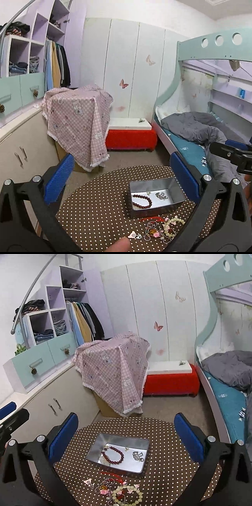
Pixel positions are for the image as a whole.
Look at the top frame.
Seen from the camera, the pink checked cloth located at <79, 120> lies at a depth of 0.94 m.
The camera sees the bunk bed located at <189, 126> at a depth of 1.32 m.
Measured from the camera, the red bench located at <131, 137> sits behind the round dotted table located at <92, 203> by 1.24 m.
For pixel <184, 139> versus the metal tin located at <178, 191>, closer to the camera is the metal tin located at <178, 191>.
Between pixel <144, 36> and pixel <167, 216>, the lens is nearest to pixel <167, 216>.
